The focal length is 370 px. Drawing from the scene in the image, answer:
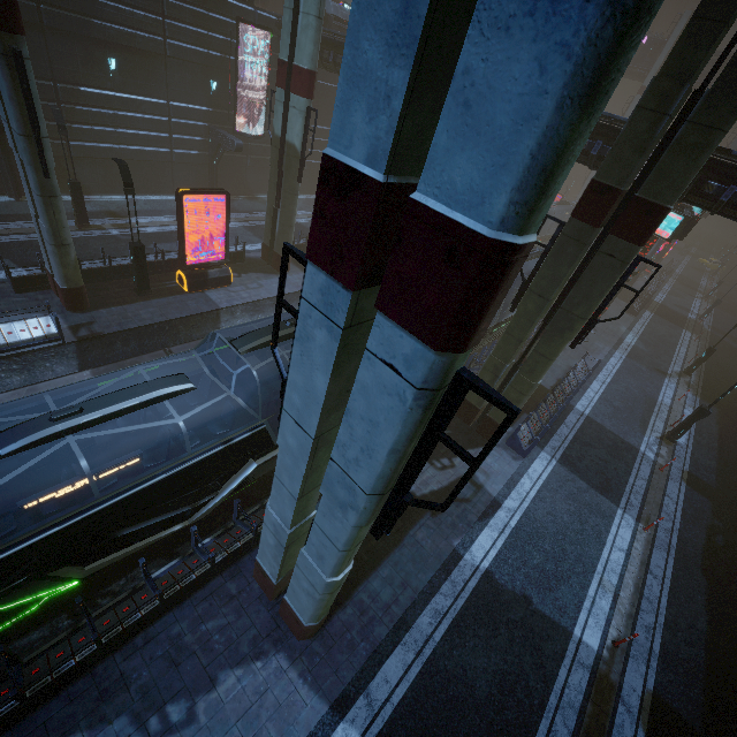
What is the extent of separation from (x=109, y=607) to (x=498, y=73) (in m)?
11.7

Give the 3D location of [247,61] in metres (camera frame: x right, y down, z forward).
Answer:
(-8.55, -21.60, 25.94)

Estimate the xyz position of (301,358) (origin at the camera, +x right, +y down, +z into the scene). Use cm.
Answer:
(-92, -13, 501)

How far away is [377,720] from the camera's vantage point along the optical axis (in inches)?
326

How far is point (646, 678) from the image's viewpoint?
10453 mm

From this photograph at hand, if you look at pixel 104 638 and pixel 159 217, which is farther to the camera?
pixel 159 217

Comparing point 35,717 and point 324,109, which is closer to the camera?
point 35,717

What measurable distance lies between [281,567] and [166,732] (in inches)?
141

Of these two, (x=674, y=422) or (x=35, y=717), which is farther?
(x=674, y=422)

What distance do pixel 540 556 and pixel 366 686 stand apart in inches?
281

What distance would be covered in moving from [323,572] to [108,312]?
50.3 feet

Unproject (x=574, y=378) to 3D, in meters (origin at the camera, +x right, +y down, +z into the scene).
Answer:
(11.44, 0.54, 20.52)

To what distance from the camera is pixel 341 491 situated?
5410mm

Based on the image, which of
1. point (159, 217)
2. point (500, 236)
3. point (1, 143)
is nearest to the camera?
point (500, 236)

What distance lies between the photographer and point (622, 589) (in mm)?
12398

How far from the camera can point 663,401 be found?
23.3 meters

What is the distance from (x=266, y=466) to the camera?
11.2 metres

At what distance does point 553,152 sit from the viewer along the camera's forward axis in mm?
2475

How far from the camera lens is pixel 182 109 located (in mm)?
24859

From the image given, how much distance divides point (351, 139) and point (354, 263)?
1.08 meters

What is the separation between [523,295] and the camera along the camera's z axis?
43.9 ft

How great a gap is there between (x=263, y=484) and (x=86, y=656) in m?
6.12

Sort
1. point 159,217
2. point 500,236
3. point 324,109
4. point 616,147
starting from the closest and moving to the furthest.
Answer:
point 500,236 < point 616,147 < point 159,217 < point 324,109
